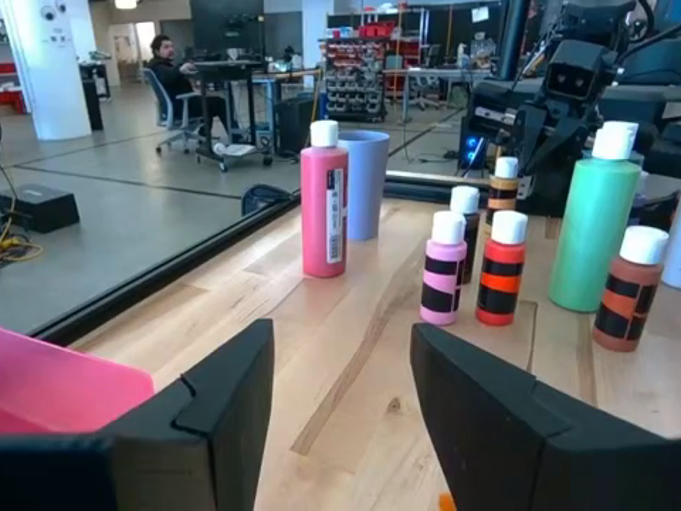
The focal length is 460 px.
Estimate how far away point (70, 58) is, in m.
4.442
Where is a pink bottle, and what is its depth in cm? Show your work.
Position in the image: (324, 158)
Opposite edges: (324, 121), (324, 276)
Span in the image = 276 - 121 = 155 px
Physical span: about 15.2 cm
Distance from the camera = focal length * physical span / span in the image = 460 * 15.2 / 155 = 45.1 cm
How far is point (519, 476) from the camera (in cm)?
6.3
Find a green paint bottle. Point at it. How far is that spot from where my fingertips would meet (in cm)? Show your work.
Where the fingertips would meet: at (344, 340), depth: about 11.0 cm
Green paint bottle: at (605, 178), depth: about 38.0 cm
Forward = object depth - fingertip depth = 38.0 - 11.0 = 27.0 cm
Right of the fingertips: about 24.3 cm
Down from the fingertips: about -8.7 cm
Distance = sqrt(forward^2 + right^2 + down^2) = sqrt(27.0^2 + 24.3^2 + (-8.7)^2) = 37.4 cm
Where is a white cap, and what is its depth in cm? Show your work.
Position in the image: (643, 249)
Opposite edges: (639, 263), (648, 227)
Span in the image = sqrt((648 - 639)^2 + (263 - 227)^2) = 37 px
Physical span: about 2.7 cm
Distance from the camera = focal length * physical span / span in the image = 460 * 2.7 / 37 = 33.6 cm
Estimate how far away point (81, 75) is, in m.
4.693
